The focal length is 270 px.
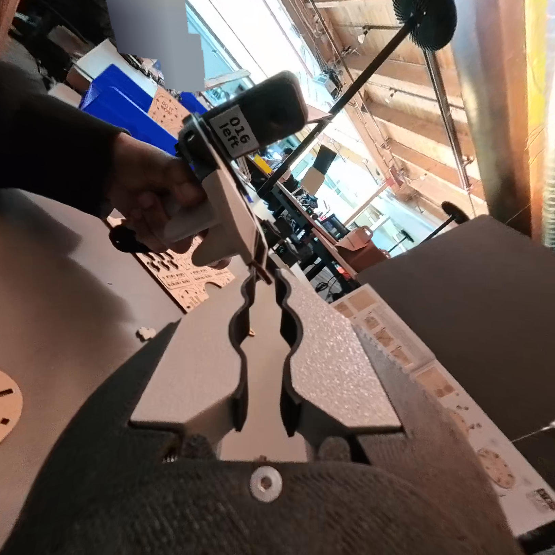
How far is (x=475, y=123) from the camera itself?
2890 mm

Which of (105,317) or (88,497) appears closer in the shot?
(88,497)

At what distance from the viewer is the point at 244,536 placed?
0.132 ft

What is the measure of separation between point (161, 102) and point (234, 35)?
20.361 feet

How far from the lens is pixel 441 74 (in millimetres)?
4053

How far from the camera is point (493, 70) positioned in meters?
2.541

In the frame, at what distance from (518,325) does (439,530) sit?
482 millimetres

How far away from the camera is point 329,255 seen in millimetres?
2554

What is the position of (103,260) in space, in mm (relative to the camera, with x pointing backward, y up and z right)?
(-271, 14, -178)

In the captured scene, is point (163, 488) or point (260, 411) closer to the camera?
point (163, 488)

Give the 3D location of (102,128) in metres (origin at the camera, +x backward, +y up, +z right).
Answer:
(-0.239, 0.125, -0.152)

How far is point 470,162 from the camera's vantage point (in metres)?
4.964

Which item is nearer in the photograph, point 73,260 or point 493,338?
point 73,260

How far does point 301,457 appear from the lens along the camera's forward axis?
275 millimetres

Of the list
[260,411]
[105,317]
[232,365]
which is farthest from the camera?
[260,411]

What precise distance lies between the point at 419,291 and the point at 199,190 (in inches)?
16.88

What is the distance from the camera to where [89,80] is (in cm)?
59.6

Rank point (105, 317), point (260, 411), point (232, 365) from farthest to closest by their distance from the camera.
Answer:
point (260, 411), point (105, 317), point (232, 365)

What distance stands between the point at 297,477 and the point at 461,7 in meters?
3.189

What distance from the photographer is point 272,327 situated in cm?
45.6

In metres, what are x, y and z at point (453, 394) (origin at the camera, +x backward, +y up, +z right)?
(-0.354, -0.156, 0.227)

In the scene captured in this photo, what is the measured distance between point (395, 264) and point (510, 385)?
259 millimetres

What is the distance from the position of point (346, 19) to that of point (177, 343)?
22.219ft
